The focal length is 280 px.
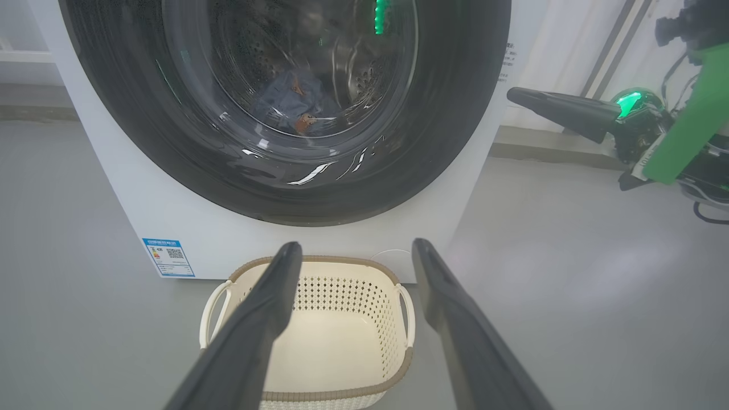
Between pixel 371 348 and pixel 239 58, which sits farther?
pixel 371 348

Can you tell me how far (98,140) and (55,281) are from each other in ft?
1.379

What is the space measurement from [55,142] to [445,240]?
1.332m

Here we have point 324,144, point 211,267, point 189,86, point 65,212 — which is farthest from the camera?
point 65,212

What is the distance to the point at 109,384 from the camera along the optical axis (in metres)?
0.421

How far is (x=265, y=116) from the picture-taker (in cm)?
47.0

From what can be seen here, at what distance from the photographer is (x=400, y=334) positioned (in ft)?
1.377

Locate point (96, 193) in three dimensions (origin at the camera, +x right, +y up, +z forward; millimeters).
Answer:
(-779, 12, 776)

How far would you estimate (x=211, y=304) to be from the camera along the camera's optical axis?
14.97 inches

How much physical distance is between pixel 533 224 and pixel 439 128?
70.5 cm

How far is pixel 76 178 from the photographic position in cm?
81.9

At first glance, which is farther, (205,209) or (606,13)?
(606,13)

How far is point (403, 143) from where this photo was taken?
0.363 m

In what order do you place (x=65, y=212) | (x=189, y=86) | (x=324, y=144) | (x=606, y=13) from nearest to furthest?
(x=189, y=86) < (x=324, y=144) < (x=65, y=212) < (x=606, y=13)

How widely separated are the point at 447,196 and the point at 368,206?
147 mm

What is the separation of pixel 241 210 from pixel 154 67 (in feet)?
0.685

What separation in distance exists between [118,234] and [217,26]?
60.7 centimetres

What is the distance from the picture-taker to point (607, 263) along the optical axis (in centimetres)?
74.9

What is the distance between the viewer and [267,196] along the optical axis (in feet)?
1.333

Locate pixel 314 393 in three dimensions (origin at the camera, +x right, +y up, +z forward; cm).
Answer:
(-5.8, -23.0, 32.0)

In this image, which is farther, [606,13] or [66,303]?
[606,13]

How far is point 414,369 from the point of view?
48.8 cm

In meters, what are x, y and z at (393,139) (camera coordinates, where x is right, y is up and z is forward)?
(0.038, 0.077, 0.368)
